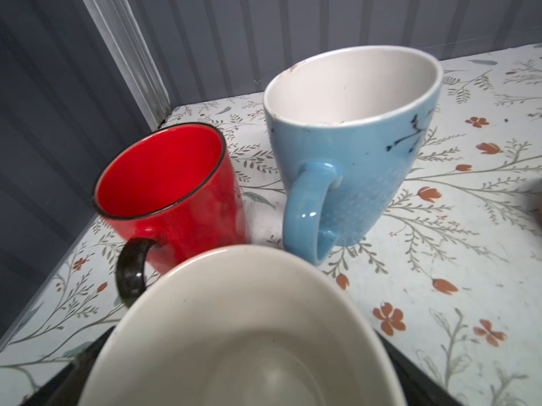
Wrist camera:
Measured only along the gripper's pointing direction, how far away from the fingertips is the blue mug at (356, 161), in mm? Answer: 39
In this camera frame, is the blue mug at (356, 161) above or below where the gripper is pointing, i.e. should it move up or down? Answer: up
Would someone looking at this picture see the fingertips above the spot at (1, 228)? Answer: no
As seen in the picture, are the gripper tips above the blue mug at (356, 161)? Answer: no
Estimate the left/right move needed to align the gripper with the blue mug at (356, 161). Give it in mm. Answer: right 52
